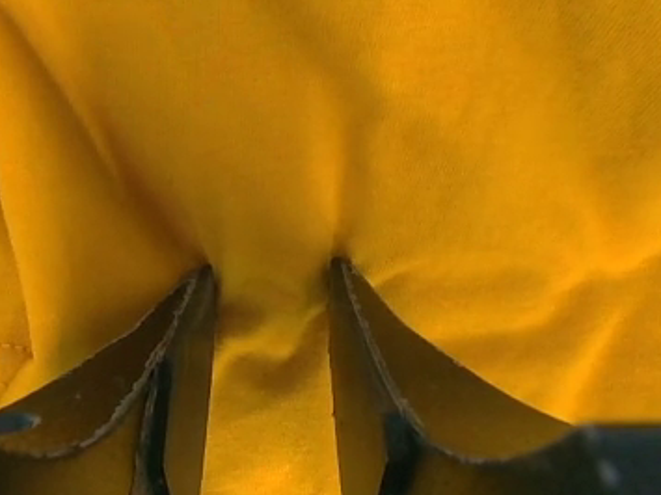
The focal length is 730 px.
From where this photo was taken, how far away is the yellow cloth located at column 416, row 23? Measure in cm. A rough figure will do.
About 13 cm.
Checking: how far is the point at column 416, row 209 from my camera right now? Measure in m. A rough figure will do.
That's 0.14 m.
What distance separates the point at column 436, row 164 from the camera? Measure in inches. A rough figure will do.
The camera is 5 in from the point at column 436, row 164.
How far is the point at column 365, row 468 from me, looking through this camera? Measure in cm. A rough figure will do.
9 cm or so.
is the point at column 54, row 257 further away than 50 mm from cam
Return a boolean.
True
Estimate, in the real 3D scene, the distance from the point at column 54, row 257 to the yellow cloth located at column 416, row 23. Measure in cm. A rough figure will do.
Straight line: 7 cm.
